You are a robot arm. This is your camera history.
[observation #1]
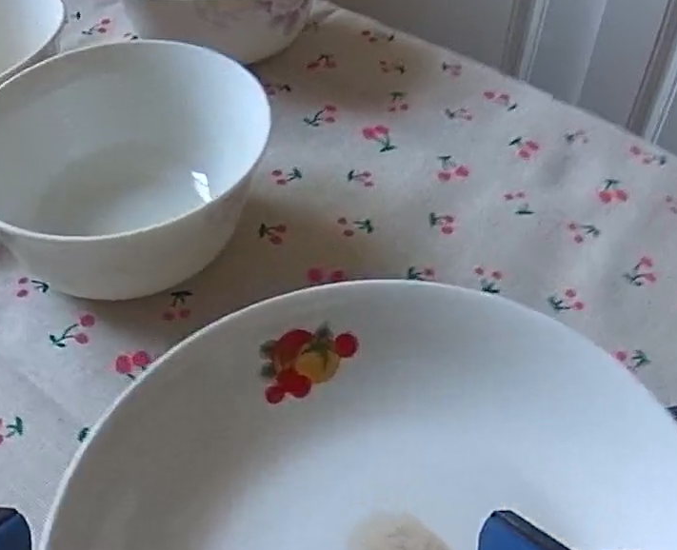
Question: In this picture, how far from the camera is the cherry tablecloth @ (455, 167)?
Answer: 11.6 in

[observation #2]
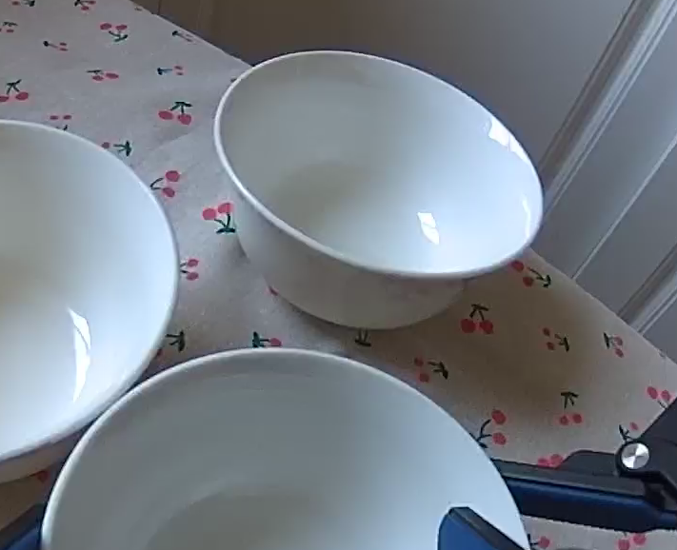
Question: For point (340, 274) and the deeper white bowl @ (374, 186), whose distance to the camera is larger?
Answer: the deeper white bowl @ (374, 186)

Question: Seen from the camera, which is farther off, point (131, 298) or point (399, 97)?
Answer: point (399, 97)

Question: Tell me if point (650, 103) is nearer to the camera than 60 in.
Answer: yes

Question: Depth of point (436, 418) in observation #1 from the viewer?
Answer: 8.1 in

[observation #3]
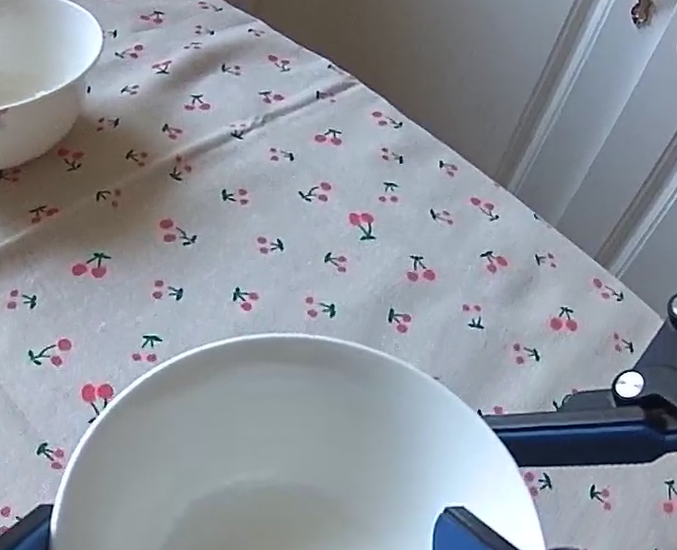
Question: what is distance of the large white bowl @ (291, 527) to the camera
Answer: 6.2 in

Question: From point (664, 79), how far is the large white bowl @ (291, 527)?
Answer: 24.5 in

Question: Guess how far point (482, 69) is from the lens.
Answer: 30.1 in

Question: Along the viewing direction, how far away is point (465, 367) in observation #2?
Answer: 9.6 in

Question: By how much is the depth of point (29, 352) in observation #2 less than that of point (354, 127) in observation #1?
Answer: 4.2 in

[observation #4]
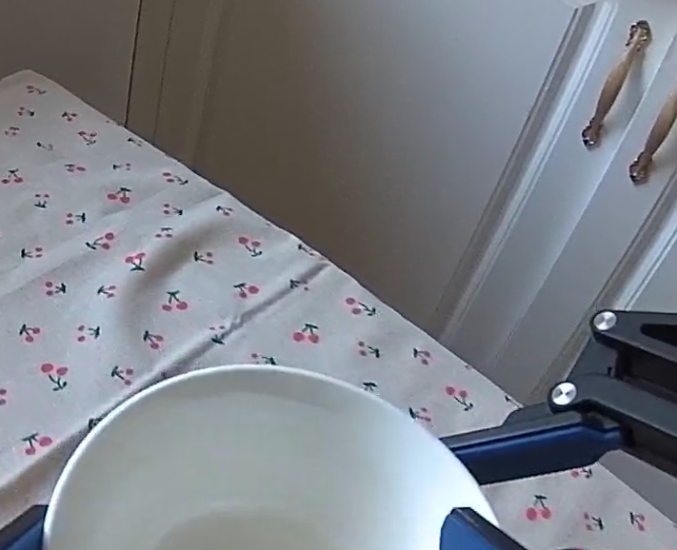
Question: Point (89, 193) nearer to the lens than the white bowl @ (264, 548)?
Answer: no

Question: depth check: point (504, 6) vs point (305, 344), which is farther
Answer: point (504, 6)

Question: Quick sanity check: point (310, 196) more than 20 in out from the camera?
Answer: yes

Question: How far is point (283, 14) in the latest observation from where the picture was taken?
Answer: 31.3 in

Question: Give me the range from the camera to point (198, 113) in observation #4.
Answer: 37.1 in

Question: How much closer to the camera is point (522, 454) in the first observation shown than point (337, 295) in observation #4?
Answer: 8.2 in

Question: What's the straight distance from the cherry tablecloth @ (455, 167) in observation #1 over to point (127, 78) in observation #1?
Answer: 5.4 in

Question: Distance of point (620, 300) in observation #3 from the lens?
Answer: 13.6 in

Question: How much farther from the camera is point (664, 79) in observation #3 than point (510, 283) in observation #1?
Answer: 14.4 in

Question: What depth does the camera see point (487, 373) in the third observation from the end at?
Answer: 9.7 in

